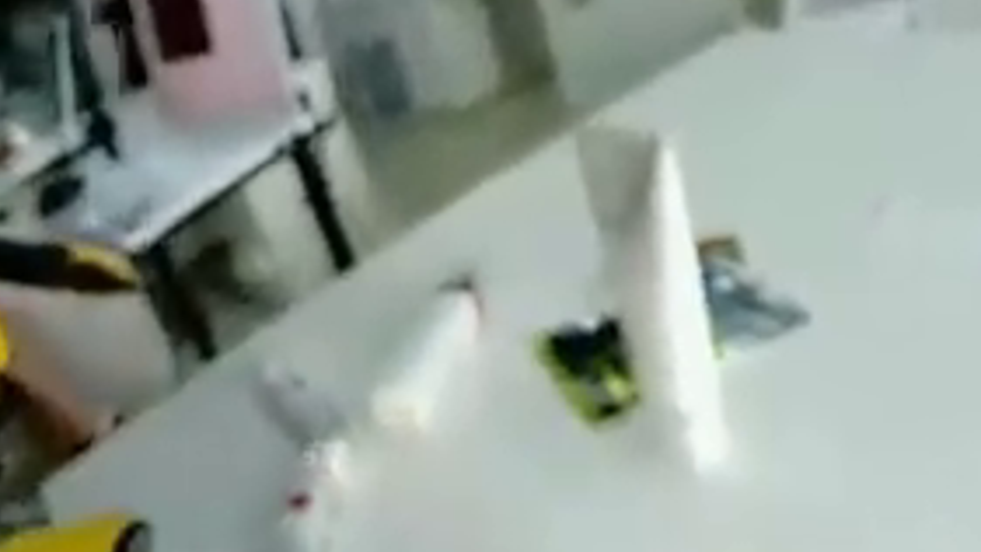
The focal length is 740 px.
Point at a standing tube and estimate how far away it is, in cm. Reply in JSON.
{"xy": [658, 291], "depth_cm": 33.2}
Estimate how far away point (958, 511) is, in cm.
29.1
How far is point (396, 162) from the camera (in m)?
3.644
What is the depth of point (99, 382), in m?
1.469
